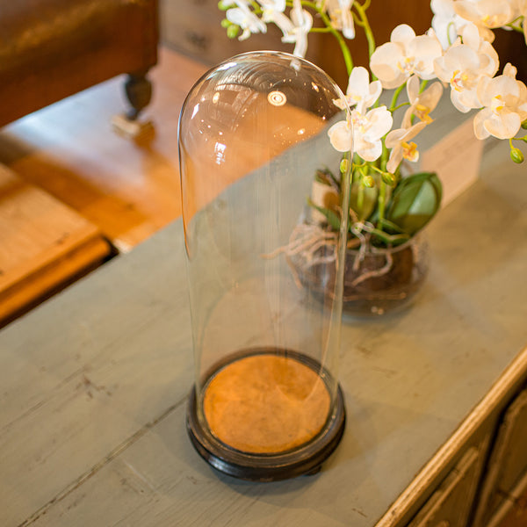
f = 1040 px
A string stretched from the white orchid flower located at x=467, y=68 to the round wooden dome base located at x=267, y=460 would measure 1.6 feet.
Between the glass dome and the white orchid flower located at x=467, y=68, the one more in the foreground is the white orchid flower.
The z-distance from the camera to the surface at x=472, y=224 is 5.0 feet.
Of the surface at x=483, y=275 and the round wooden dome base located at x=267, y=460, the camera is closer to the round wooden dome base located at x=267, y=460.
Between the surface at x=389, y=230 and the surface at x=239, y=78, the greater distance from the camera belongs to the surface at x=389, y=230.
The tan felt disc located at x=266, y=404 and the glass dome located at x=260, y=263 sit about 0.6 feet from each other.
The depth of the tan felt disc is 4.0 feet.
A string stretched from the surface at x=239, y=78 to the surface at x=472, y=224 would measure 1.8 feet.
